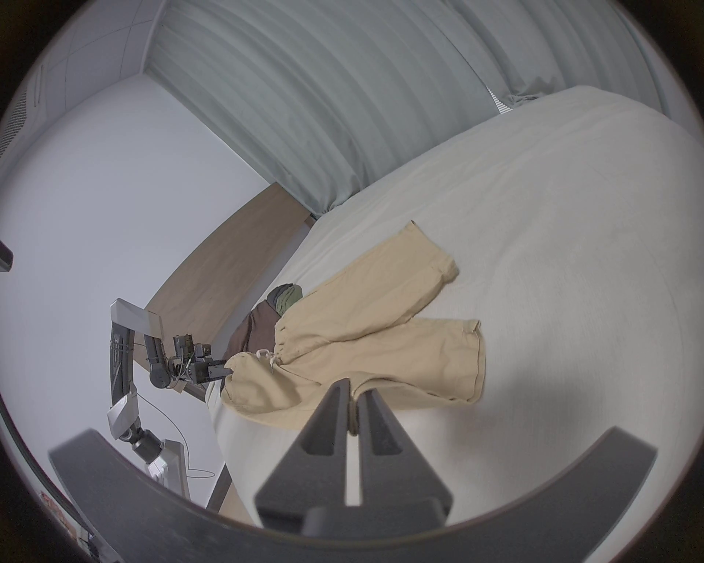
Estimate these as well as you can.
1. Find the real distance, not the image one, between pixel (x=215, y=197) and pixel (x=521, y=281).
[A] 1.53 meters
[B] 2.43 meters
A
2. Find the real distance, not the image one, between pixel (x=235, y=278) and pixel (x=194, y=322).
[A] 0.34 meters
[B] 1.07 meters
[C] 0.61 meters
A
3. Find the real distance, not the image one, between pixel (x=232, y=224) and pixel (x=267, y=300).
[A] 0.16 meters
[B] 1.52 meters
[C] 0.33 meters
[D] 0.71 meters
D
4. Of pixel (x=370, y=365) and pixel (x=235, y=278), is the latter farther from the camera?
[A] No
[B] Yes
B
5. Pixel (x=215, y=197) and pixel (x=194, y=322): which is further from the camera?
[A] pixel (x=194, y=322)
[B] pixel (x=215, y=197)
B
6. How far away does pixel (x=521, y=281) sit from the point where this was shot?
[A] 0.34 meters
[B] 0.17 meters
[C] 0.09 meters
B
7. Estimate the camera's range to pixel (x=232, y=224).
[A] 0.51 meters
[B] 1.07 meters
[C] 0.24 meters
B
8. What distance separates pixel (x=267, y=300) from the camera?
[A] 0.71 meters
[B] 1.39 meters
A
